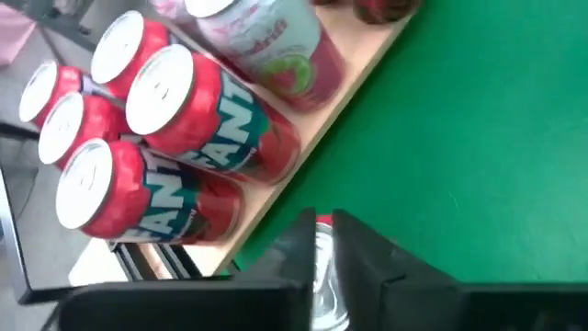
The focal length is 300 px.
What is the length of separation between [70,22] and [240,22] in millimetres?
3050

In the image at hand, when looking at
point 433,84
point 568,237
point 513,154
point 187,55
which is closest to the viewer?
point 187,55

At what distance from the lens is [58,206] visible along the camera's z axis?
184mm

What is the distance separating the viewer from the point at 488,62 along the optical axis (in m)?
0.244

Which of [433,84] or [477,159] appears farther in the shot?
[433,84]

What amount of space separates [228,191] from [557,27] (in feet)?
0.949

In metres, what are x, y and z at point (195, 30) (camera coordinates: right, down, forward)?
(-0.076, -0.103, 0.222)

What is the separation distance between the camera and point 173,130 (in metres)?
0.158

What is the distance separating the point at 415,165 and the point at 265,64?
0.487ft

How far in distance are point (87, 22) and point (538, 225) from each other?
3.381 meters

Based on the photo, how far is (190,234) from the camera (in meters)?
0.221

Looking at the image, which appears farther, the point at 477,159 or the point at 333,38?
the point at 333,38

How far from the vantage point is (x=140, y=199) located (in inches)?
6.93

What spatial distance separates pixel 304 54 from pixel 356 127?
10.8 cm

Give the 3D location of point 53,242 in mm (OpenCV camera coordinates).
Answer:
(-1692, 515, 2051)

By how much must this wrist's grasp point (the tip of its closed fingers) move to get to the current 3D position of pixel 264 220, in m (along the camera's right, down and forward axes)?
(-0.043, 0.034, 0.197)

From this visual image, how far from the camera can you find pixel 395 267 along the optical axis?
0.208 ft

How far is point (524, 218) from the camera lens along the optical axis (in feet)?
0.678

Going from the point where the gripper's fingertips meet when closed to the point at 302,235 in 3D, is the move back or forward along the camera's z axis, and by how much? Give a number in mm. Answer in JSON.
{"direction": "back", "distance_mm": 29}

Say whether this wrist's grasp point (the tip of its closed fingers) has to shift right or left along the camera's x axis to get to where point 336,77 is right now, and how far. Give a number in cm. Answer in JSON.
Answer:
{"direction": "right", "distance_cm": 2.2}

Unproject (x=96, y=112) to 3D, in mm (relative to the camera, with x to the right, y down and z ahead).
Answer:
(-141, -39, 208)

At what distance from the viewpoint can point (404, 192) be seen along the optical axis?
0.817ft

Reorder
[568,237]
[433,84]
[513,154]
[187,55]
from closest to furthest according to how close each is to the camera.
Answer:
[187,55]
[568,237]
[513,154]
[433,84]

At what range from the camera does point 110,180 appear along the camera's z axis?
0.545 feet

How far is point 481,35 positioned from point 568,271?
191 millimetres

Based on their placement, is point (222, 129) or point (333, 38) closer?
point (222, 129)

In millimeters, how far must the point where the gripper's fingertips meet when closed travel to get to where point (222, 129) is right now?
91
